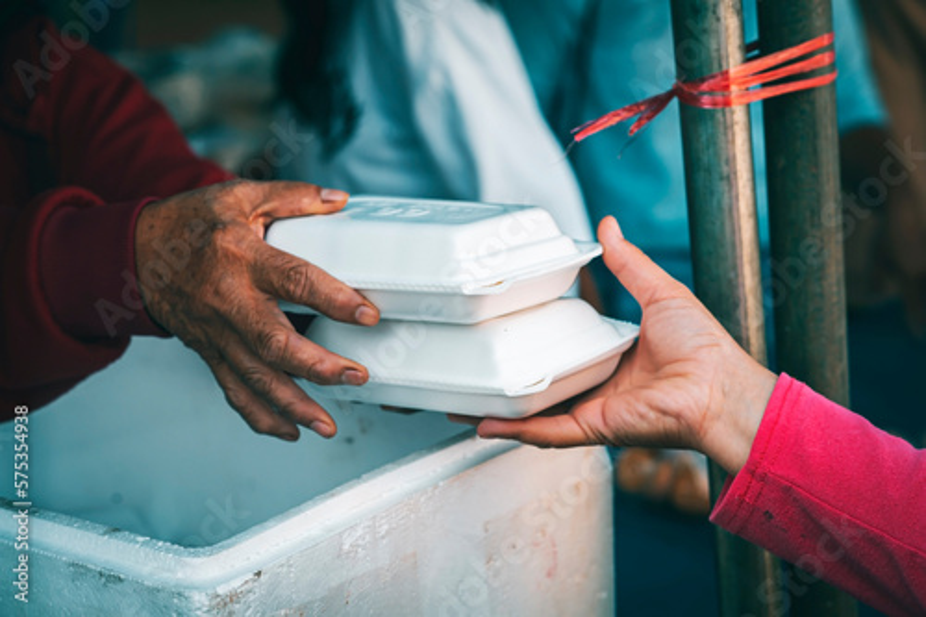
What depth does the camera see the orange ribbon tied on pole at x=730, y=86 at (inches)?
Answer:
31 in
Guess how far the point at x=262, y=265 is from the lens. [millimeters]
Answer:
820 mm
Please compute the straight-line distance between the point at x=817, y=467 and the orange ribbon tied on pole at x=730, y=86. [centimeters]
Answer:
24 cm
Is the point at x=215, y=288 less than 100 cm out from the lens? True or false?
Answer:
true
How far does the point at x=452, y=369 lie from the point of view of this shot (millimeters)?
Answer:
782 mm
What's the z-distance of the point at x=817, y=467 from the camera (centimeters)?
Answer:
76 cm
